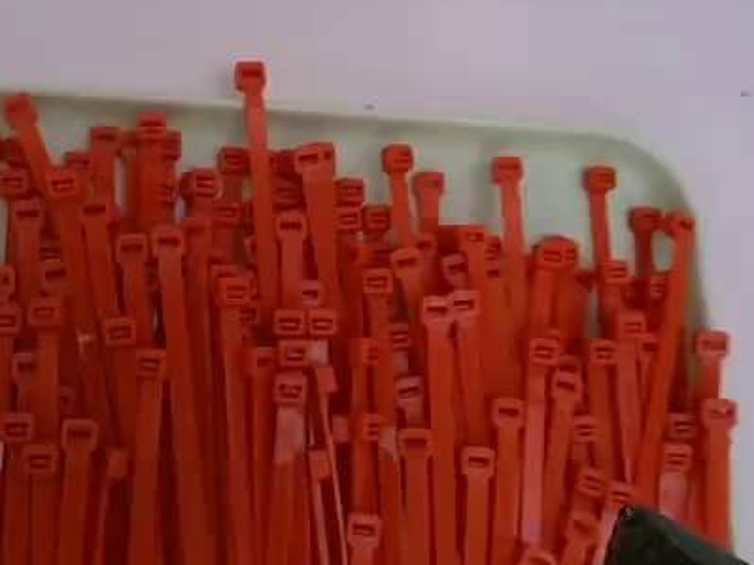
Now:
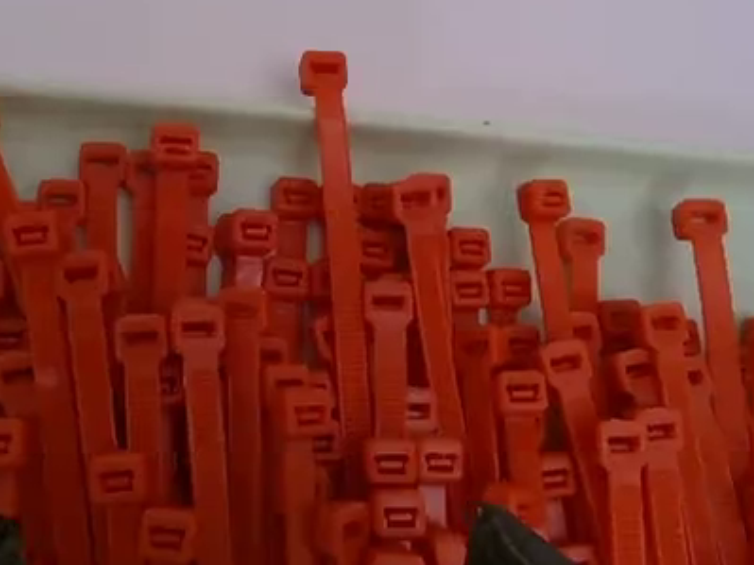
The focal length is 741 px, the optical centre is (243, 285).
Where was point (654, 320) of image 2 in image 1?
[466, 235]
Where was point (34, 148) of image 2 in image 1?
[62, 130]
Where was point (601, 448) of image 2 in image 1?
[423, 314]
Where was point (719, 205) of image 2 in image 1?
[518, 160]
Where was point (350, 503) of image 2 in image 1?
[263, 347]
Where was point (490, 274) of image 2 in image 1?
[363, 209]
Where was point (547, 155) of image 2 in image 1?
[405, 129]
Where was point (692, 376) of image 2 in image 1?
[492, 272]
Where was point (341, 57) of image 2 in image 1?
[261, 65]
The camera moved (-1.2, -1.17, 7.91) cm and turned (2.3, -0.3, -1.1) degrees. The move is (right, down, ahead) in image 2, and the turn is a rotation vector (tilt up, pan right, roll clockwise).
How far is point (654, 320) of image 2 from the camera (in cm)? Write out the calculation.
Match in image 1: (466, 235)
Lens distortion: small
With the camera's turn undone = (466, 235) rotated by (-2.3, 0.3, 1.1) degrees = (470, 269)
Parallax in x = 470 - 654 = -184 px
Pixels from centre = 470 - 243 = 227 px
Depth = (focal length * move right - pixels from centre * move ahead) / parallax = (741 * (-1.2) - 227 * 7.91) / (-184) = (-889.2 - 1795.57) / (-184) = -2684.77 / (-184) = 14.6 cm
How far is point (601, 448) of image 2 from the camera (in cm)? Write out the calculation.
Match in image 1: (423, 314)
Lens distortion: small
With the camera's turn undone = (423, 314) rotated by (-2.3, 0.3, 1.1) degrees = (427, 347)
Parallax in x = 427 - 601 = -174 px
Pixels from centre = 427 - 243 = 184 px
Depth = (focal length * move right - pixels from centre * move ahead) / parallax = (741 * (-1.2) - 184 * 7.91) / (-174) = (-889.2 - 1455.44) / (-174) = -2344.64 / (-174) = 13.5 cm
